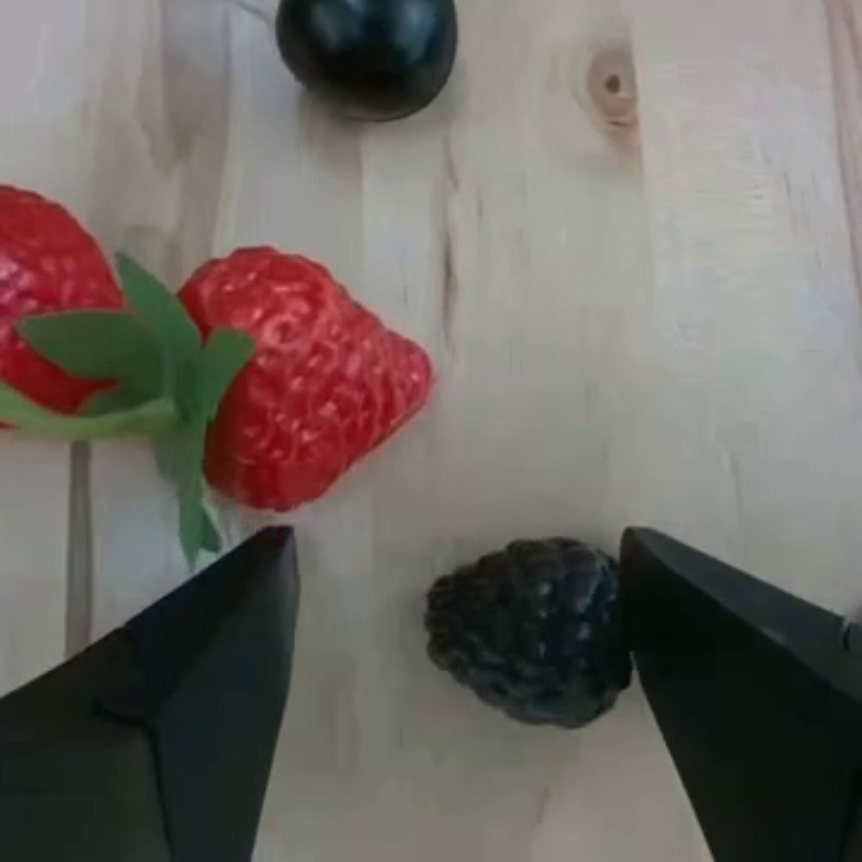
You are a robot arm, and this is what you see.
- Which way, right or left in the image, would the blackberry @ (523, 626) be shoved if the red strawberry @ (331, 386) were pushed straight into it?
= right
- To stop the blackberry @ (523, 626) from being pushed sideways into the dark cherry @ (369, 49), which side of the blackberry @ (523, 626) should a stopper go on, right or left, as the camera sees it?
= left
